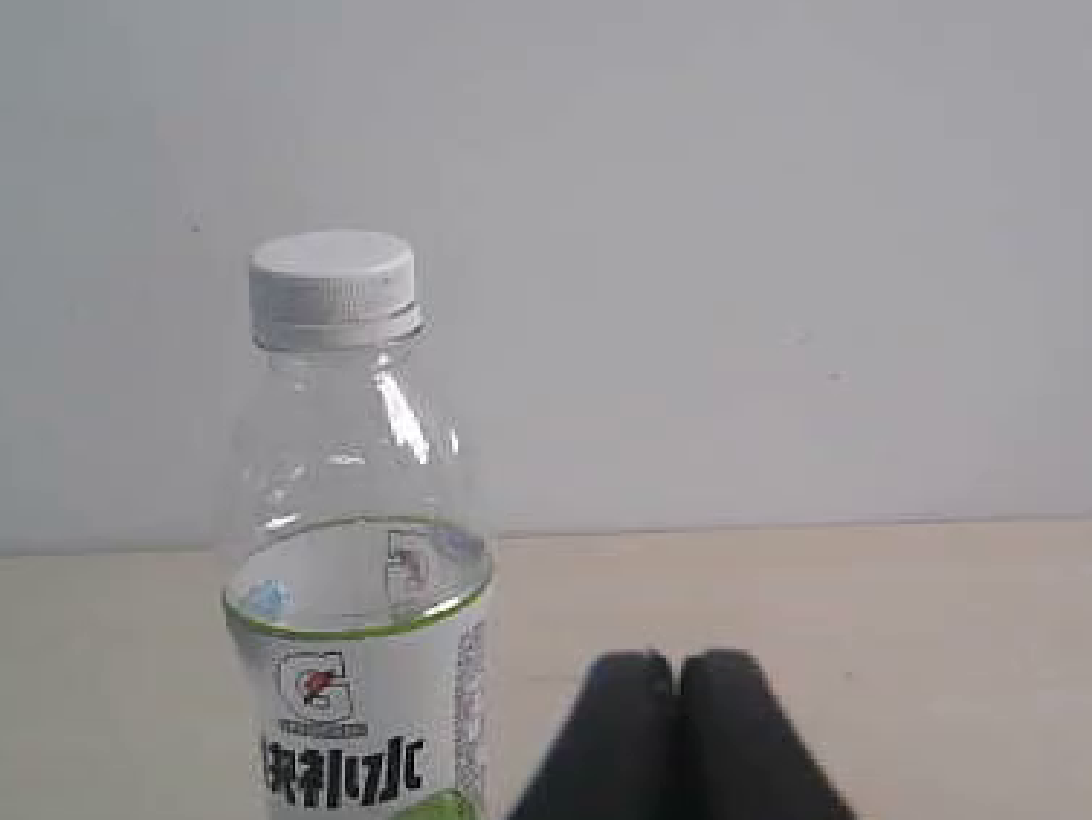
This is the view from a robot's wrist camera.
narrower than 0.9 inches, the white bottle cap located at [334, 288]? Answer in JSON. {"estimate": false}
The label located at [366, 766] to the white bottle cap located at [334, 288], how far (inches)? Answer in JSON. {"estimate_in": 4.8}
